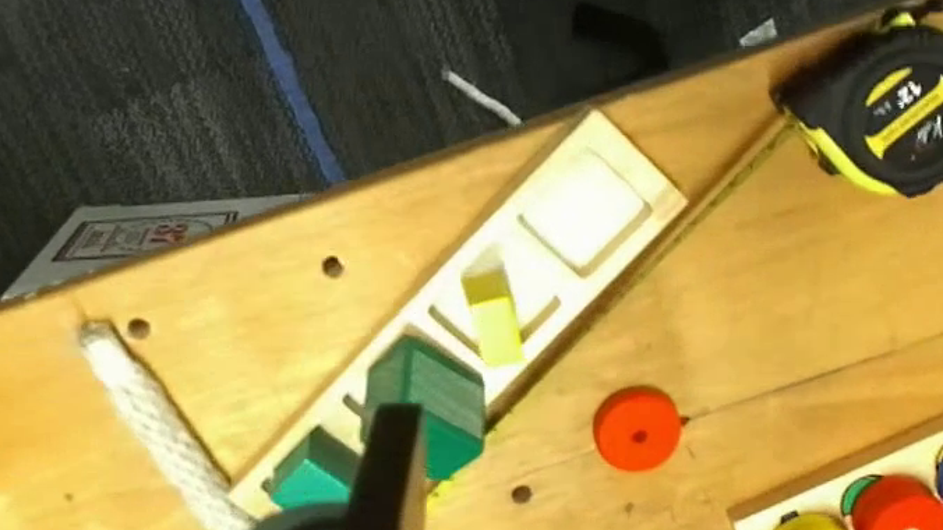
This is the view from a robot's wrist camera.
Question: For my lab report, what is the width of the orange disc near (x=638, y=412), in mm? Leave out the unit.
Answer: 38

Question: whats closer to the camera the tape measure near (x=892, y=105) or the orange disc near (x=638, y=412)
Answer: tape measure

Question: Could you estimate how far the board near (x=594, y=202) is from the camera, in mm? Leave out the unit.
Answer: 405

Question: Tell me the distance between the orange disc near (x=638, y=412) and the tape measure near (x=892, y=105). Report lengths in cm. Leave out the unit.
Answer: 15.9

